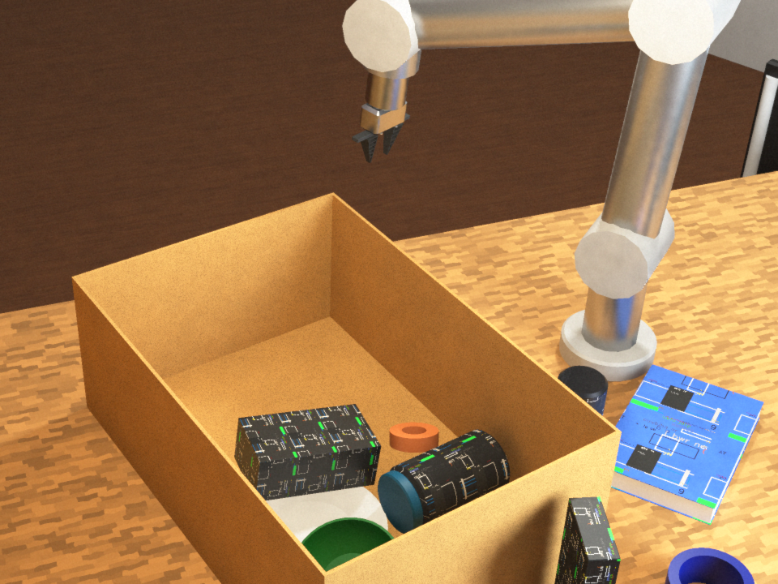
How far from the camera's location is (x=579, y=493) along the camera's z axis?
1.523 meters

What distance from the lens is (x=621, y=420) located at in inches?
71.39

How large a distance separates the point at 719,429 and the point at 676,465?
0.341 feet

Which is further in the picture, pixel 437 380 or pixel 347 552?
pixel 437 380

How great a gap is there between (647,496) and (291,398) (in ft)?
1.655

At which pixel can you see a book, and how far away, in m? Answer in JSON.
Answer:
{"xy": [682, 442], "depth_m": 1.783}

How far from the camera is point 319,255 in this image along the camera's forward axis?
6.363 feet

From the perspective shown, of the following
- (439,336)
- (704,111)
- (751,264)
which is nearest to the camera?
(439,336)

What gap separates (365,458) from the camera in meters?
1.678

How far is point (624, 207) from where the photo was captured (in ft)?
5.866

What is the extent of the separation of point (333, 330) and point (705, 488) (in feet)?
1.962

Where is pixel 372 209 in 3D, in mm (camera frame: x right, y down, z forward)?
(-47, -233, 3771)

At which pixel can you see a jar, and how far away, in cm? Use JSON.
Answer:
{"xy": [442, 479], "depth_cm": 162.4}

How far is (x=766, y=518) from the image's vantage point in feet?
5.627

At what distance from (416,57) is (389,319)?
0.371 meters

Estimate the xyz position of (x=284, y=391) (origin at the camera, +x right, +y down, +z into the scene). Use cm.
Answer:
(-14.8, 14.0, 187.3)

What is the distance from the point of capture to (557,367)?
6.395 ft

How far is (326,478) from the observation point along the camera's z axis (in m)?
1.671
